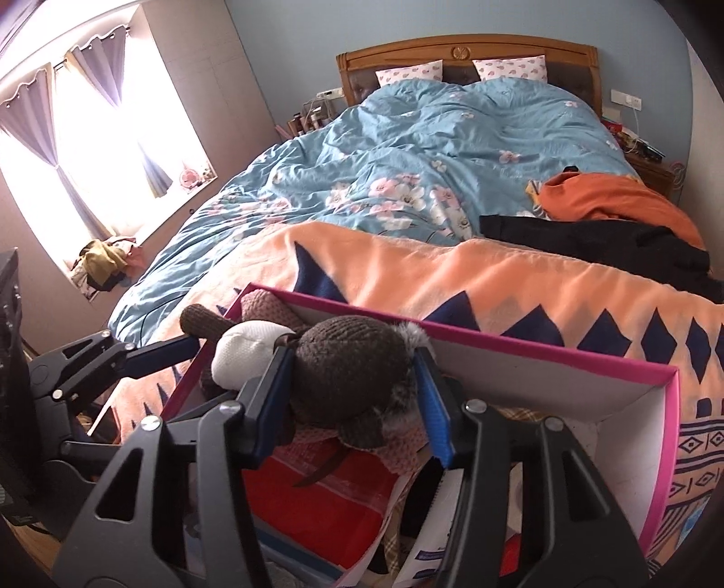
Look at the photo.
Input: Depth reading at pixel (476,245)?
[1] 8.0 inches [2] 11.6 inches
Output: [2] 11.6 inches
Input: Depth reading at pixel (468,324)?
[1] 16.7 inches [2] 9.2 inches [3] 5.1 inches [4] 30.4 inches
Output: [2] 9.2 inches
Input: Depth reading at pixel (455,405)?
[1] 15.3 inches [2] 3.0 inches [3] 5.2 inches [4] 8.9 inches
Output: [2] 3.0 inches
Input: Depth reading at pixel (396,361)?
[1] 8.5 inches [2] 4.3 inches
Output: [2] 4.3 inches
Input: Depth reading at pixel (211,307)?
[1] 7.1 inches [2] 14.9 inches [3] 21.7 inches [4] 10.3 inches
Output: [2] 14.9 inches
